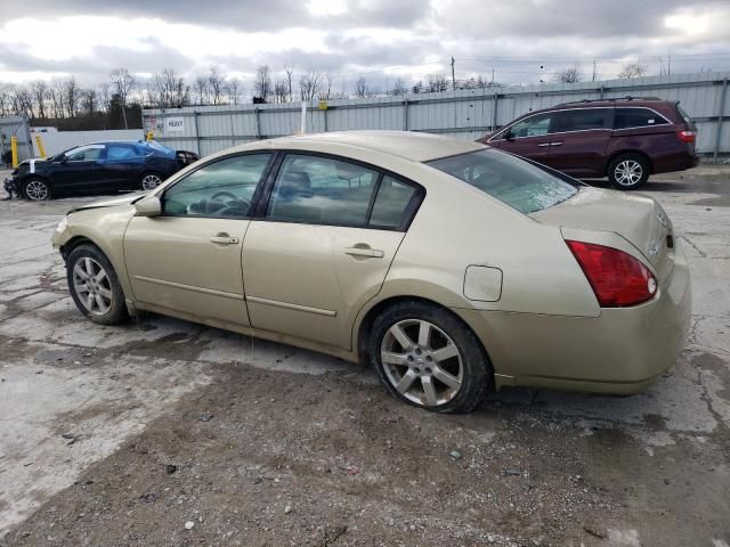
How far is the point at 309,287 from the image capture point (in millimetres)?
3303

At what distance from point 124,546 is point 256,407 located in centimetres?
115

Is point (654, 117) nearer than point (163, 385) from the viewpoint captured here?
No

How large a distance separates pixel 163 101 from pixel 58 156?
52283 mm

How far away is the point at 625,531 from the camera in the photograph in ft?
7.39

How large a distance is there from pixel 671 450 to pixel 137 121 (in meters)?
57.9

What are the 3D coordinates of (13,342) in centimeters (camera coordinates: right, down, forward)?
(-276, 54, 446)

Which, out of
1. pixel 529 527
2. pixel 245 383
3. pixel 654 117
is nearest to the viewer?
pixel 529 527

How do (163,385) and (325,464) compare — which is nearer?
(325,464)

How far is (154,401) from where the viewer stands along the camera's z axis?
3.41 metres

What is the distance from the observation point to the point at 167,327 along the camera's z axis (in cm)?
462

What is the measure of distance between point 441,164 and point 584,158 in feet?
30.9

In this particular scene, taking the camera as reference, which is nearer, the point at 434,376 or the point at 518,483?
the point at 518,483

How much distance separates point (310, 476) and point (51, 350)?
2.65 m

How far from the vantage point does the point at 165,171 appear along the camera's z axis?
549 inches

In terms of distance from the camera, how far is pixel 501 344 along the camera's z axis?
9.14 ft

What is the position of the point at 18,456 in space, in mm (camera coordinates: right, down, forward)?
(-1760, 931, 2896)

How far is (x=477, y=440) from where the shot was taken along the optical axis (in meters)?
2.90

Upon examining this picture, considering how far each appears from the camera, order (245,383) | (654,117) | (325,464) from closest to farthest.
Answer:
1. (325,464)
2. (245,383)
3. (654,117)

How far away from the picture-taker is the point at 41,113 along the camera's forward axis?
213 ft

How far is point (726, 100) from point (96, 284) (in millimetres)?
17426

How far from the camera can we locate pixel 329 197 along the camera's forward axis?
3.33 meters

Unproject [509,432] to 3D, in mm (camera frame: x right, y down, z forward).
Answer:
(751, 829, 2967)
